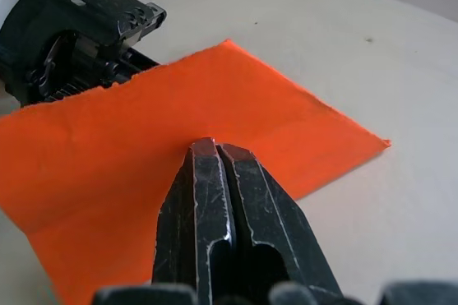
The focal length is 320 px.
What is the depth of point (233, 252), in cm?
6.1
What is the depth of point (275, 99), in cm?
12.3
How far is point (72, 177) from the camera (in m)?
0.102
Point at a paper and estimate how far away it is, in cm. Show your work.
Pixel: (80, 169)
Edge pixels: (19, 226), (289, 80)
Size in the image = √((289 - 19)² + (226 - 80)²) = 307 px
Real size ≈ 10.6 cm
Depth = focal length × real size / size in the image = 320 × 10.6 / 307 = 11.0 cm
